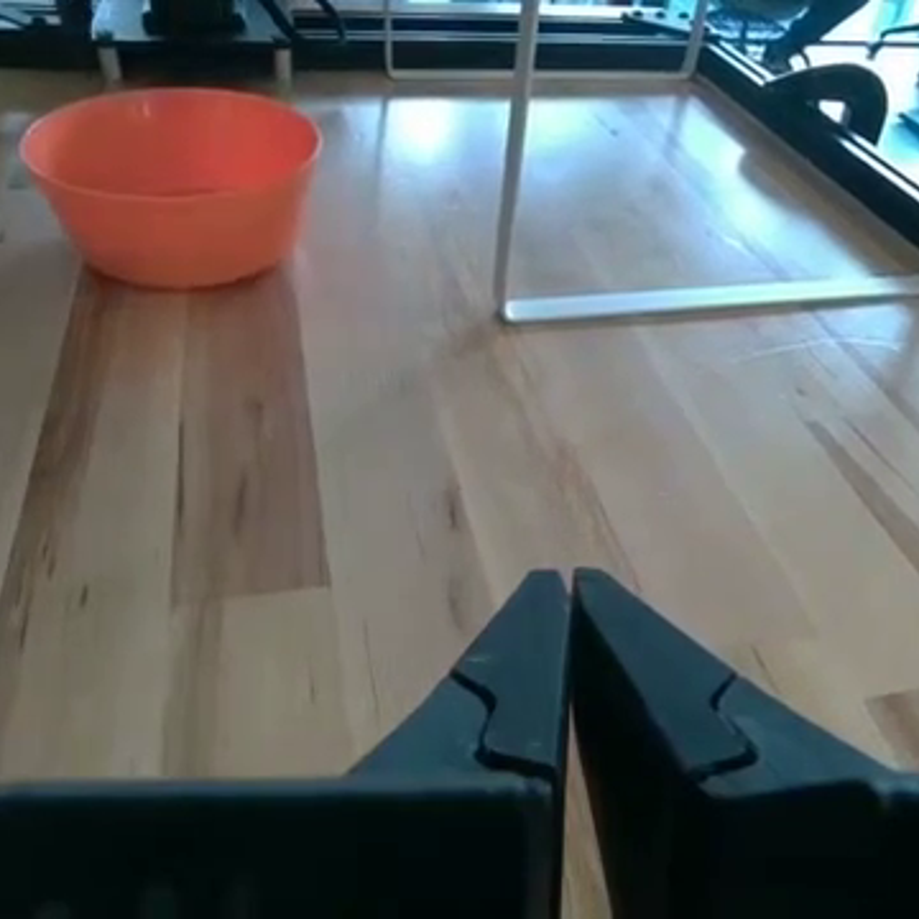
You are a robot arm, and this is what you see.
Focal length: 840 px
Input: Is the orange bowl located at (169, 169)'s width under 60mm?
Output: no
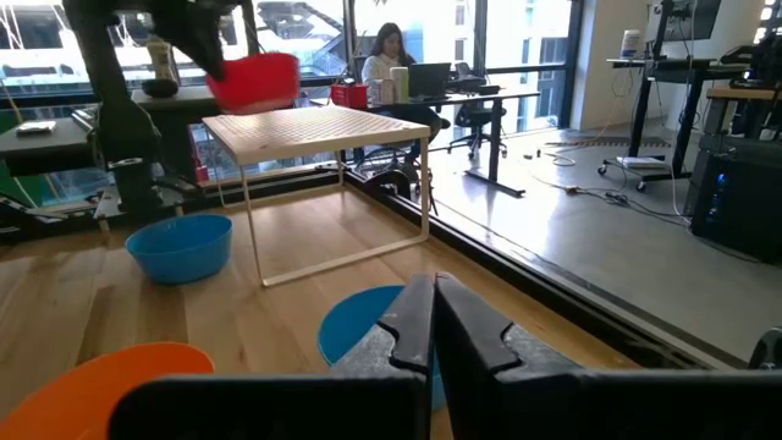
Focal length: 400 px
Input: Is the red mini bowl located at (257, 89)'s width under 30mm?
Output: no
